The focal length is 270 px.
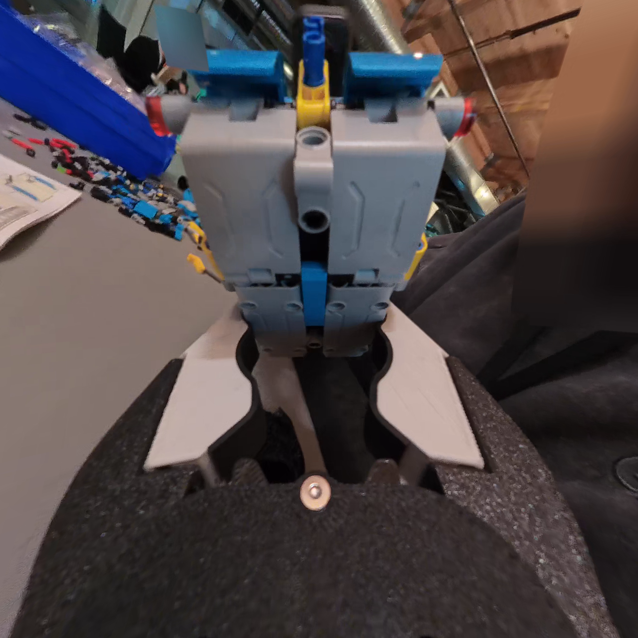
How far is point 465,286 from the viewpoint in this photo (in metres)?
0.30

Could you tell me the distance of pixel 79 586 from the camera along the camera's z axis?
1.70 inches

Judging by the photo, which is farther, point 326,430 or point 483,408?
point 326,430

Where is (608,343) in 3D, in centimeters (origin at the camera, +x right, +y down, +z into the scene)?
(20.8, 1.8, 19.2)

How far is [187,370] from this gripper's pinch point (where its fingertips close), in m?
0.09

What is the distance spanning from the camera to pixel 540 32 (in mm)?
2592

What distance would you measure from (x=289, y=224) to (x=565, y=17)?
389.6 cm

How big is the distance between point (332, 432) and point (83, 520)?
21.2 cm

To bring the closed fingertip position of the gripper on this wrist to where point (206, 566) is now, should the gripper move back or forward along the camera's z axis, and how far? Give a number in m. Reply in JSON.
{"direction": "back", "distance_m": 0.110}

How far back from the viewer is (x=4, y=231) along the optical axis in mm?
186

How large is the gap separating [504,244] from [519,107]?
13.912 ft

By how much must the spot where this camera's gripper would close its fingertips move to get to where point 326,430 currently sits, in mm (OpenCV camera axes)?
(7, 118, 95)

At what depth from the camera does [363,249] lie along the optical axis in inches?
2.97

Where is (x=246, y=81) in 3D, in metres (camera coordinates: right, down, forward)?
(-0.017, -0.056, 0.063)

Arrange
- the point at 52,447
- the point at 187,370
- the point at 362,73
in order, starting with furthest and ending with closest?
the point at 52,447
the point at 187,370
the point at 362,73

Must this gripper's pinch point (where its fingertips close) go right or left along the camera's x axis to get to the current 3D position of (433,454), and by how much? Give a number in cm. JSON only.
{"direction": "right", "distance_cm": 2.7}

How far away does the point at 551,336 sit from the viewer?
22.5cm

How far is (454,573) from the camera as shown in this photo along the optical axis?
4.2 centimetres

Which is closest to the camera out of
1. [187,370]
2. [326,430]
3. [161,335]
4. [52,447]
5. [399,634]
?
[399,634]

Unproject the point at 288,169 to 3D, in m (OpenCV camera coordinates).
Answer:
(-0.007, -0.033, 0.060)

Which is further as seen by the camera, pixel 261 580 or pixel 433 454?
pixel 433 454

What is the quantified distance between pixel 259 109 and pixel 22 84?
582 millimetres

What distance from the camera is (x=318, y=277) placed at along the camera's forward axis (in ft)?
0.28

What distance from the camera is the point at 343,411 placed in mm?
273

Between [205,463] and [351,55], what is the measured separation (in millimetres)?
98
